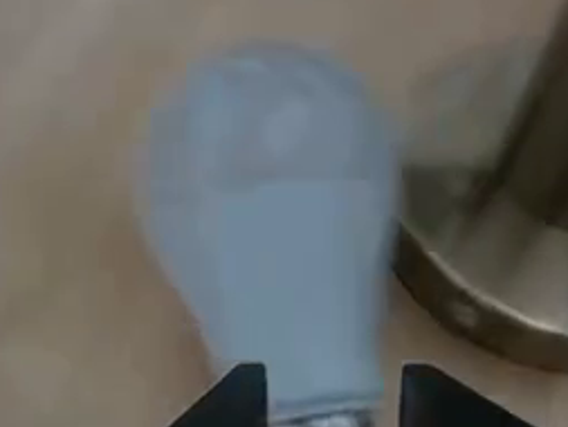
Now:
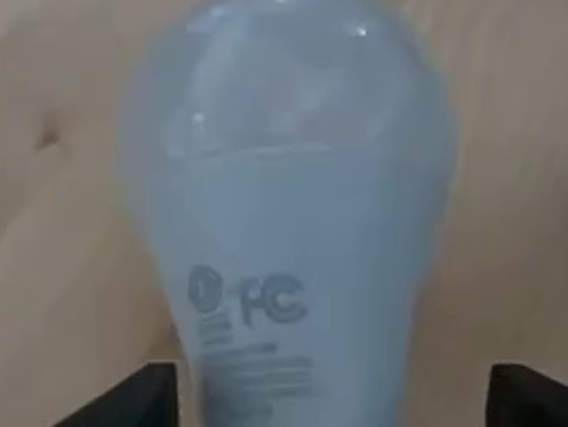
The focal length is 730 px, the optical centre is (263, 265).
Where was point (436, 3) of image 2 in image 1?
[232, 6]
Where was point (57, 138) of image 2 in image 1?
out of view
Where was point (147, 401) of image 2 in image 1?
on the gripper
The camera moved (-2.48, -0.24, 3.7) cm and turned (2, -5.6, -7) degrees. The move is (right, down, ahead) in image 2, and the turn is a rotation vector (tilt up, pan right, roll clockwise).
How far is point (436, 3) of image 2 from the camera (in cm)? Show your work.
Match in image 1: (232, 6)
Lens distortion: small
Corrected for the turn = (232, 6) rotated by (-2, 5.6, 7) degrees = (333, 36)
Disparity in x = 333 - 436 = -103 px
Pixels from centre = 333 - 263 = 70 px
Depth = (focal length * move right - pixels from centre * move ahead) / disparity = (730 * (-2.48) - 70 * 3.7) / (-103) = (-1810.4 - 259) / (-103) = -2069.4 / (-103) = 20.1 cm
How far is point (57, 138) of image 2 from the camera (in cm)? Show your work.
Match in image 1: out of view, so can't triangulate
Estimated depth ≈ 17.1 cm
